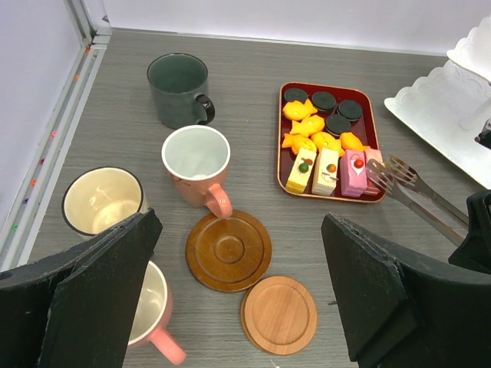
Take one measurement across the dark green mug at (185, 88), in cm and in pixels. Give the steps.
Actual size: about 8.0 cm
Edge pixels: (153, 95), (206, 85)
Size in the image = sqrt((206 - 153)^2 + (95 - 85)^2) = 54 px
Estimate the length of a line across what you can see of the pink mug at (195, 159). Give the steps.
Actual size: about 10.7 cm
Edge pixels: (194, 125), (198, 205)
Size in the image = sqrt((198 - 194)^2 + (205 - 125)^2) = 80 px
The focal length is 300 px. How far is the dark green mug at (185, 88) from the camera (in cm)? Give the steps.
Depth = focal length * actual size / size in the image = 300 * 8.0 / 54 = 44.4 cm
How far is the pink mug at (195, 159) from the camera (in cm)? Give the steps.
Depth = focal length * actual size / size in the image = 300 * 10.7 / 80 = 40.1 cm
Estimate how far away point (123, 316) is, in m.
0.112
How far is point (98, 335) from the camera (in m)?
0.092
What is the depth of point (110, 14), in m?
0.619
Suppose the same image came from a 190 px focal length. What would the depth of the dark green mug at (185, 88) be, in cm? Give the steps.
Depth = focal length * actual size / size in the image = 190 * 8.0 / 54 = 28.1 cm
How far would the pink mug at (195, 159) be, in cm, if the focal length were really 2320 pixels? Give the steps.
Depth = focal length * actual size / size in the image = 2320 * 10.7 / 80 = 310.3 cm
